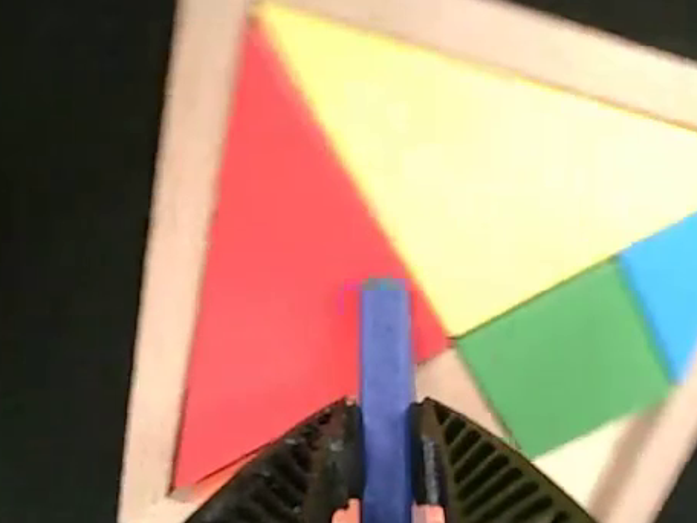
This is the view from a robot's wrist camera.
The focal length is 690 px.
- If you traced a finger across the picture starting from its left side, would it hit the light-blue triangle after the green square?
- Yes
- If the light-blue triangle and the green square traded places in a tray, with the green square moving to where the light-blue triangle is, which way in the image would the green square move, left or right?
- Right
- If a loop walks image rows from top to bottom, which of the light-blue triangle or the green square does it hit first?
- The light-blue triangle
